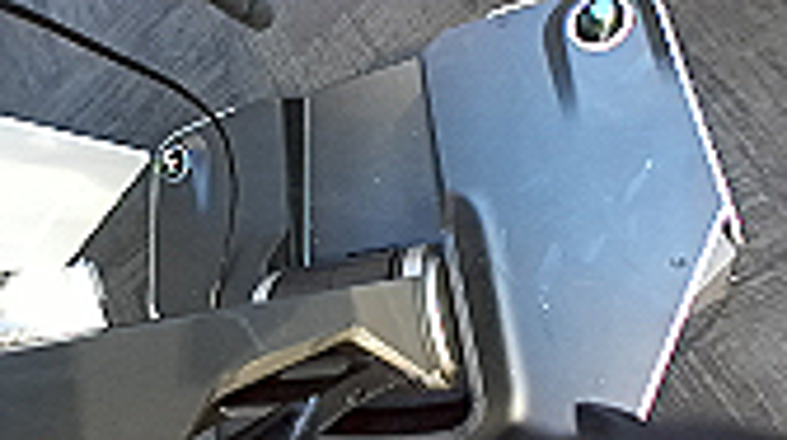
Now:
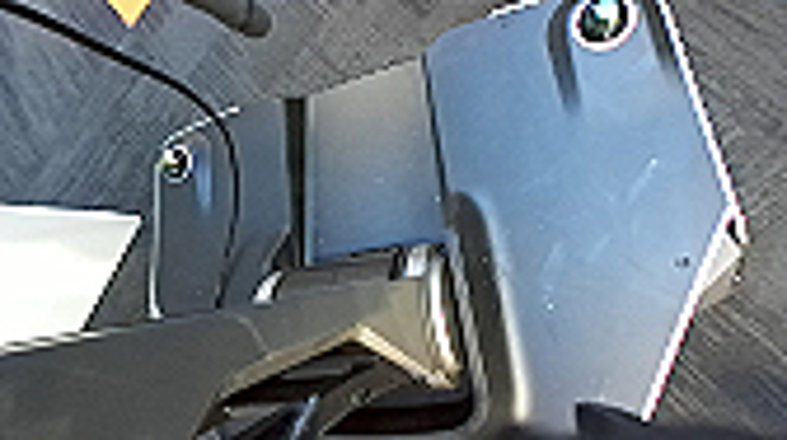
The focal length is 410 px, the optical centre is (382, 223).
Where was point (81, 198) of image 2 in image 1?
[95, 123]
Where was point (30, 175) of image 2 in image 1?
[49, 86]
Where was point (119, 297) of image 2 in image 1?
[117, 228]
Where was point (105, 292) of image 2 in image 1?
[104, 221]
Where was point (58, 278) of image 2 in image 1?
[60, 200]
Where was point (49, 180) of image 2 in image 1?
[67, 95]
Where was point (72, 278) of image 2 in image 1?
[74, 203]
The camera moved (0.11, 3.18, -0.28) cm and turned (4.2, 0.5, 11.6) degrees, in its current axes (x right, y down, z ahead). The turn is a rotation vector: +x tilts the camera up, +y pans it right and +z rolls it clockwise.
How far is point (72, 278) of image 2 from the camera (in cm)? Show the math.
Match in image 1: (74, 203)
Lens distortion: small
With the camera's turn undone = (74, 203) rotated by (-4.2, -0.5, -11.6) degrees = (72, 296)
Disparity in y = 296 − 278 = 18 px
Pixels from centre = 296 − 223 = 73 px
Depth = (focal length × move down − pixels from centre × move ahead) ÷ disparity = (410 × 3.18 − 73 × (-0.28)) ÷ 18 = (1303.8 − (-20.44)) ÷ 18 = 1324.24 ÷ 18 = 73.6 cm
